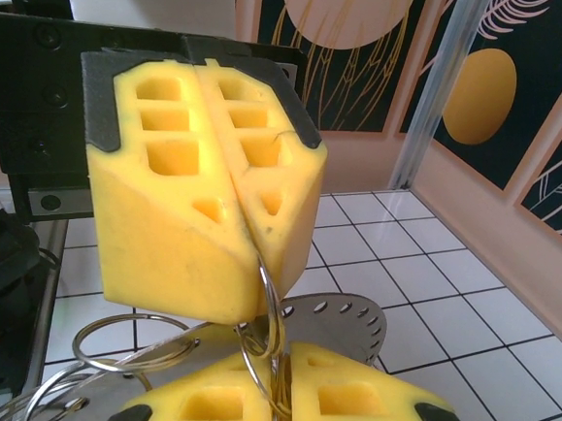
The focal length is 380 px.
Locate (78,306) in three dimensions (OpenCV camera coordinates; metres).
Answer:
(-0.266, 0.125, 0.490)

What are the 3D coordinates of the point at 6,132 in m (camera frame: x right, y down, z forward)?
(-0.078, -0.022, 0.106)

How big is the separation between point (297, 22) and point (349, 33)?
10.5 cm

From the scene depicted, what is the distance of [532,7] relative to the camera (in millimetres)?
643

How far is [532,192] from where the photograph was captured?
0.66 meters

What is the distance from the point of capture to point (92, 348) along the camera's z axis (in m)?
0.44

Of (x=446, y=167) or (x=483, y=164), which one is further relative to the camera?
(x=446, y=167)

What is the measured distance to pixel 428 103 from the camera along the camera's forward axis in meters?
0.83

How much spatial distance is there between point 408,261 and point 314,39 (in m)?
0.43

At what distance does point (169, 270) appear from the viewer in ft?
0.23

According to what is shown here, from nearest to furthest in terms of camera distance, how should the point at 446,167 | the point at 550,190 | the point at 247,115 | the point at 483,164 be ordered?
the point at 247,115
the point at 550,190
the point at 483,164
the point at 446,167

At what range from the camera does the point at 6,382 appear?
0.39 m

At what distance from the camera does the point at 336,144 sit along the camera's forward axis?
841mm

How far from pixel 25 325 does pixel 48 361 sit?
0.06 m

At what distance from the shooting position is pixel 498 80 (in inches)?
27.83

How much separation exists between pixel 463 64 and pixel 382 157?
246 mm

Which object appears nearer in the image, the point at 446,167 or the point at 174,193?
the point at 174,193

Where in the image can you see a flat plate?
(362,321)
